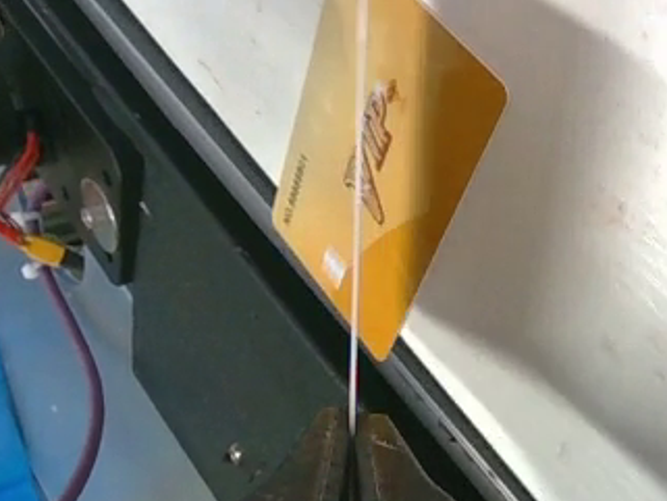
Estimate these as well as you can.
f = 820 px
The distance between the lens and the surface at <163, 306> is three hundred twenty millimetres.
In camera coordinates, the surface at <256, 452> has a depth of two hundred eighty-six millimetres.
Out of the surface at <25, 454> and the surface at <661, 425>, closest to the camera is the surface at <661, 425>.
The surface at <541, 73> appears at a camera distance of one hundred forty-one millimetres.
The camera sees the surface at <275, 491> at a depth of ninety-nine millimetres.
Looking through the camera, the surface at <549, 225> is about one hundred forty-nine millimetres away.
